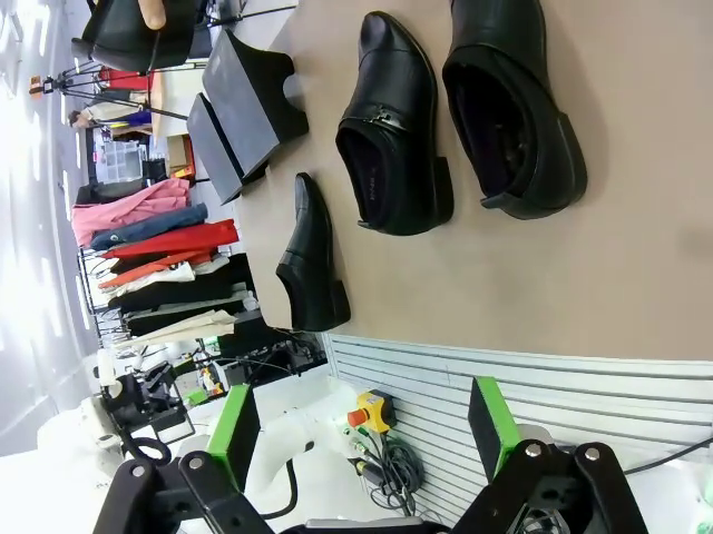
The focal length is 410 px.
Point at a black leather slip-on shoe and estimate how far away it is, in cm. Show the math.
Location: (305, 269)
Endpoints: (282, 258), (332, 247)
Apparent size = sqrt((332 - 282)^2 + (258 - 247)^2) = 51 px
Real size ≈ 8.5 cm
Distance = focal length * real size / apparent size = 410 * 8.5 / 51 = 68.3 cm
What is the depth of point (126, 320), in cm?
183.3
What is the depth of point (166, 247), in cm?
189.4
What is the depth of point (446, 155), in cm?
42.0
